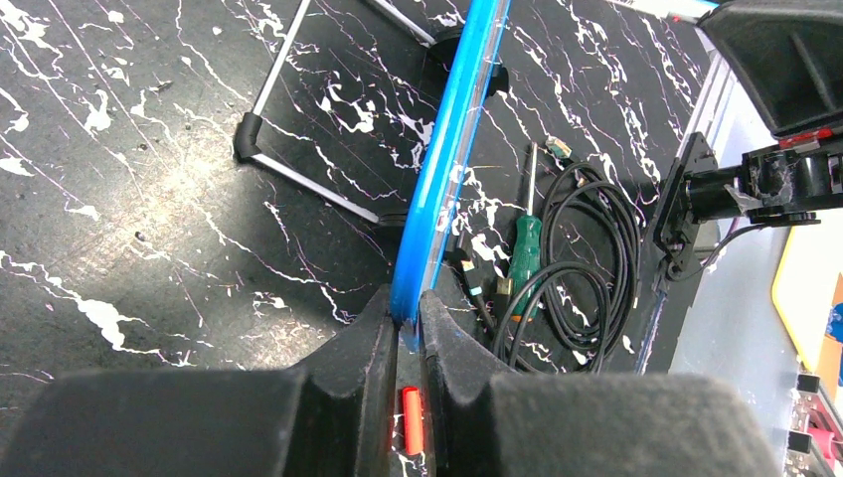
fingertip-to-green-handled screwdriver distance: 22 centimetres
